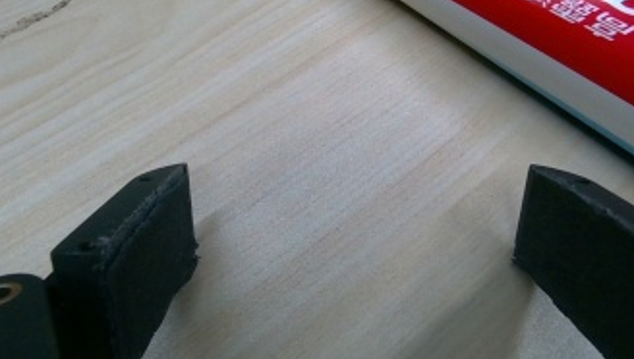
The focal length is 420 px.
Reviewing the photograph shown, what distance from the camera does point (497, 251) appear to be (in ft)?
0.34

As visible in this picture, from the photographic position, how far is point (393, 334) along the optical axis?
9.7cm

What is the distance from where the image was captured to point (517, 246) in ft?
0.34

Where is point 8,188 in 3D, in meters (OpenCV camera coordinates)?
(-0.083, 0.002, 0.112)

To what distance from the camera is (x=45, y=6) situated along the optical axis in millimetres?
142

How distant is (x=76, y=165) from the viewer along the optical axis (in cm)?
11.5

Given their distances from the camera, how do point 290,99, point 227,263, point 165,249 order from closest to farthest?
point 165,249
point 227,263
point 290,99

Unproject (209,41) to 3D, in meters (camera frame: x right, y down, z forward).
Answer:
(-0.035, -0.045, 0.135)

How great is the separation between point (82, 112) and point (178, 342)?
0.240 feet

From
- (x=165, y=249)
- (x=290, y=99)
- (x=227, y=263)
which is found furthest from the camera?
(x=290, y=99)

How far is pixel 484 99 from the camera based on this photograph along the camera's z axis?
0.410ft

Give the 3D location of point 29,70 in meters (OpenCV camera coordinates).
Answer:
(-0.090, -0.034, 0.130)

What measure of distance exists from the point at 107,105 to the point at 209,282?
2.50 inches

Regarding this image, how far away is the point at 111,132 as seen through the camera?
12.0cm

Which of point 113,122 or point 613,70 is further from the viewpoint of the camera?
point 113,122

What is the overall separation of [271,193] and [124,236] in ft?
0.17

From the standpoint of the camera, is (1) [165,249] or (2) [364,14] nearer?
(1) [165,249]

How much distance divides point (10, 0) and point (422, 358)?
0.568 ft

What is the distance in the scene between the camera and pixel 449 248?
4.15 inches

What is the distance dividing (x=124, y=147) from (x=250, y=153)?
36mm

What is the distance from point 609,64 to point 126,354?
0.12 m

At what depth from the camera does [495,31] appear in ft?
0.37

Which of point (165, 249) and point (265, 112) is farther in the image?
point (265, 112)
